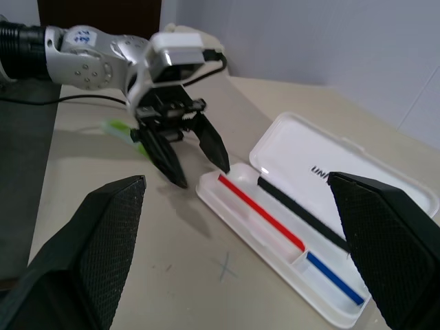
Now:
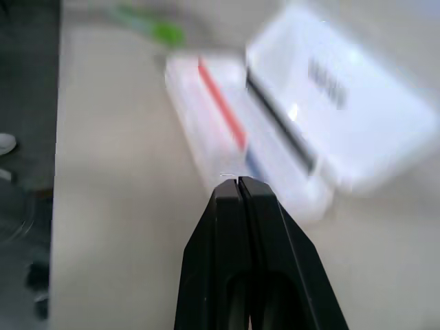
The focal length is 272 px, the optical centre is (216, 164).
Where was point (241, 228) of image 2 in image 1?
on the gripper
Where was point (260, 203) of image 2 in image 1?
on the gripper
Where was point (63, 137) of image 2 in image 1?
hidden
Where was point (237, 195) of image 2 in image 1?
on the gripper
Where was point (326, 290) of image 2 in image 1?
on the gripper
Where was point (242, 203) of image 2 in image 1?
on the gripper
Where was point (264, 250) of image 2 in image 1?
on the gripper
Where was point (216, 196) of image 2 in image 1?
on the gripper
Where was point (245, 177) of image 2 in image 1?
on the gripper
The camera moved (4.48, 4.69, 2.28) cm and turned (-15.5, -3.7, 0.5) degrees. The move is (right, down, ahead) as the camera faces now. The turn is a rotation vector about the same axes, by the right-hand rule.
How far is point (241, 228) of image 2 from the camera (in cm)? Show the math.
Match in image 1: it moves with the camera, so can't triangulate
Depth by eye ≈ 6.5 cm
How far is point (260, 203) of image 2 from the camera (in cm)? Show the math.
Match in image 1: it moves with the camera, so can't triangulate
Depth by eye ≈ 7.1 cm
